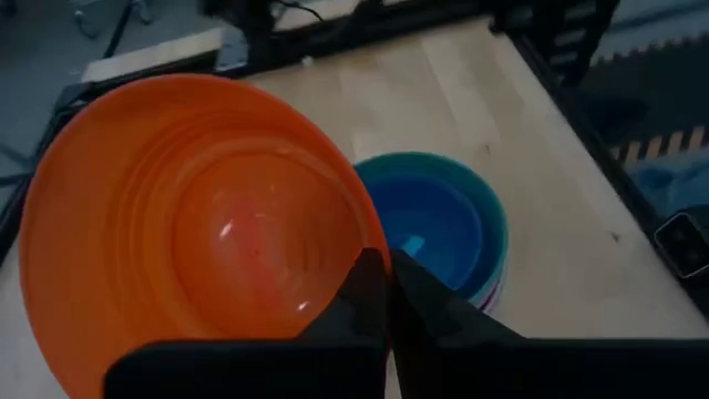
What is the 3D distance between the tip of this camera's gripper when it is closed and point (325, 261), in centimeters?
4.1

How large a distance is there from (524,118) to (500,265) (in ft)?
0.878

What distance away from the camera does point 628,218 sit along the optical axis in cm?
33.6

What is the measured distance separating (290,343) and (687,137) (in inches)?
51.16

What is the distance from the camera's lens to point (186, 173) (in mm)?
147

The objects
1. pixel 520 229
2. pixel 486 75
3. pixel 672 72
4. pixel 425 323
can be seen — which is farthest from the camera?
pixel 672 72

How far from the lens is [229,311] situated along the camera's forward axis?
0.499 feet

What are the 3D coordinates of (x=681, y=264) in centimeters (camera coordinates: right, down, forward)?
(26.4, 4.9, 28.8)

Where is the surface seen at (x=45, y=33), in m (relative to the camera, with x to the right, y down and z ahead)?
(-2.345, -1.278, 2.677)

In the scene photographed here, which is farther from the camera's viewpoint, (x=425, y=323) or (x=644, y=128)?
(x=644, y=128)

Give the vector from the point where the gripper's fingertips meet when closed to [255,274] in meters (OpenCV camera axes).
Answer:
(-0.053, 0.011, 0.042)

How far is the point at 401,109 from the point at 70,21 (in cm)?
340.9

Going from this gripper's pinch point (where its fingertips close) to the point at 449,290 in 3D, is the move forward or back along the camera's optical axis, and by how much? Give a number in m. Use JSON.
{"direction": "back", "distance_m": 0.032}

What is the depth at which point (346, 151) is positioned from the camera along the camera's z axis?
453 millimetres

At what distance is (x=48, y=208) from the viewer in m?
0.132

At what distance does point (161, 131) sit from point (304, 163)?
0.055 m

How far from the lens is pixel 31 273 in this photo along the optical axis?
0.130 metres

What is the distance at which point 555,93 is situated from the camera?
44.2 centimetres

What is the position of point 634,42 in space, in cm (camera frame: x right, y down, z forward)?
(93.6, -54.4, 119.9)

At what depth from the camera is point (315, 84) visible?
54.3cm

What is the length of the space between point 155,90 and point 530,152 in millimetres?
383

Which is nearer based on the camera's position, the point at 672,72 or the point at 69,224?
the point at 69,224

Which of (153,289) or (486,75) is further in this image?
(486,75)

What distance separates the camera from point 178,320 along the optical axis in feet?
0.495

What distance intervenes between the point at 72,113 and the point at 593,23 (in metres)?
0.872

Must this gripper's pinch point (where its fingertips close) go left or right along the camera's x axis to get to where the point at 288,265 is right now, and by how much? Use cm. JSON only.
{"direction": "left", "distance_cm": 3.9}

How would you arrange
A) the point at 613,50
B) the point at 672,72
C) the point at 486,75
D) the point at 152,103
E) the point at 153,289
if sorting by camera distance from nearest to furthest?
the point at 152,103 → the point at 153,289 → the point at 486,75 → the point at 672,72 → the point at 613,50
